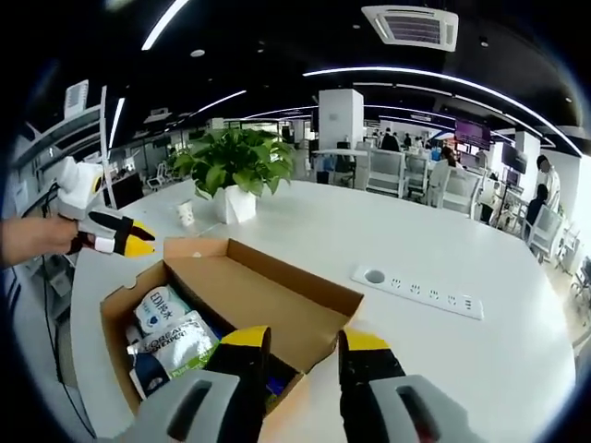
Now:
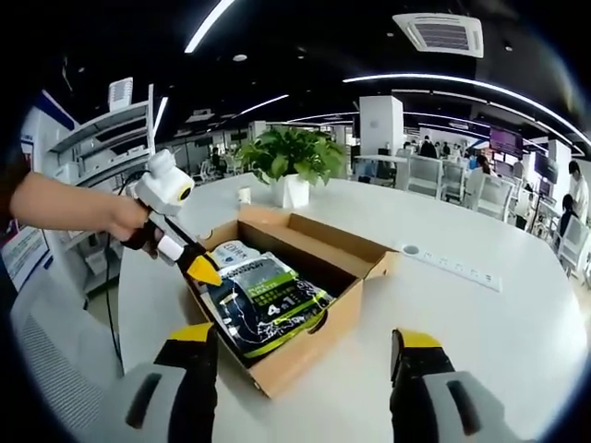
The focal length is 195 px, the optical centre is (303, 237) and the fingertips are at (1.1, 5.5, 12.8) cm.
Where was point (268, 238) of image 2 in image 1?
[190, 290]
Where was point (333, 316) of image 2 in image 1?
[275, 414]
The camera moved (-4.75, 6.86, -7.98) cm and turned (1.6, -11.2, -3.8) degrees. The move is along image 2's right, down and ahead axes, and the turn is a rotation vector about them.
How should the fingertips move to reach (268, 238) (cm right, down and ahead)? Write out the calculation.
Same point in image 1: (190, 290)
Lens distortion: too large to triangulate
Estimated depth ≈ 32.0 cm
Right of the camera = (x - centre x) * depth / focal length = (268 - 303) * 32.0 / 195 = -5.7 cm
Down from the camera = (y - centre y) * depth / focal length = (238 - 237) * 32.0 / 195 = 0.2 cm
Offset = (right, down, depth) - fingertips = (-5.7, 0.2, 32.0) - (1.1, 5.5, 12.8) = (-6.8, -5.3, 19.2) cm
Between the fingers? no
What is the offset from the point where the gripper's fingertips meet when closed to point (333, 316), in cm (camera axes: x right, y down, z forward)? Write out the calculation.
Same point in image 1: (275, 414)
Lens distortion: too large to triangulate
Estimated depth ≈ 18.0 cm
Right of the camera ≈ 3.0 cm
Down from the camera ≈ 7.7 cm
Offset = (right, down, depth) - fingertips = (3.0, 7.7, 18.0) - (1.1, 5.5, 12.8) = (1.9, 2.2, 5.2) cm
Between the fingers? no
